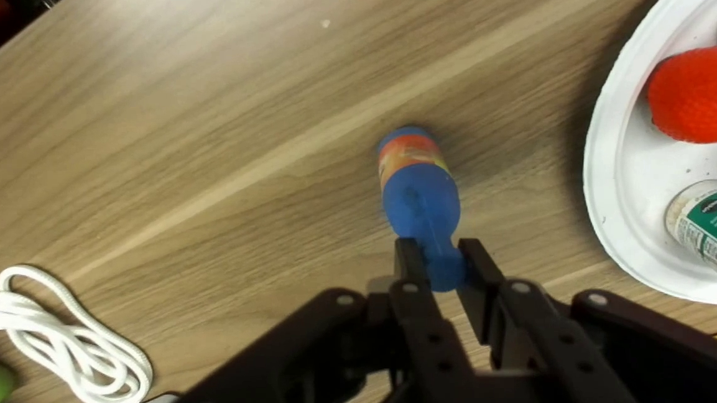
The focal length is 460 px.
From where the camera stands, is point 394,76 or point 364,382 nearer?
point 364,382

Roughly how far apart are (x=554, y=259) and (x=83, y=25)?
0.985ft

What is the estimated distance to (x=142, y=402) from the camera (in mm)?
373

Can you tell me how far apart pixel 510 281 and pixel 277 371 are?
0.238 ft

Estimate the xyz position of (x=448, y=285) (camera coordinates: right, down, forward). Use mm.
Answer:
(31, 30, 160)

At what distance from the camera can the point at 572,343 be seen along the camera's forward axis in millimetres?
96

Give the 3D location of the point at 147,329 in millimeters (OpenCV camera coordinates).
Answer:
(-157, 96, 337)

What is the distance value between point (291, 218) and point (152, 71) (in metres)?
0.113

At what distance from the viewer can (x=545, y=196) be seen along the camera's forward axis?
0.270m

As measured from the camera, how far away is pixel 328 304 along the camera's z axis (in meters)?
0.117

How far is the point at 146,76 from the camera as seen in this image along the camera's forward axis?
0.246 meters

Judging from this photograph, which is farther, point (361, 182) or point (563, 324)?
point (361, 182)

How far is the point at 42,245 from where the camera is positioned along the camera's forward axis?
0.998ft

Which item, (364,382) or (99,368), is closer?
(364,382)

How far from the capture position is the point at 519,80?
0.781ft

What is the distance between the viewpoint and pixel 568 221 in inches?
10.90

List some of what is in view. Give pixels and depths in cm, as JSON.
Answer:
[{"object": "green-labelled container", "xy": [712, 234], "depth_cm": 23.3}, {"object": "wooden tabletop", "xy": [168, 23], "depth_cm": 23.3}]

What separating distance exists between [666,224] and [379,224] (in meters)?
0.168
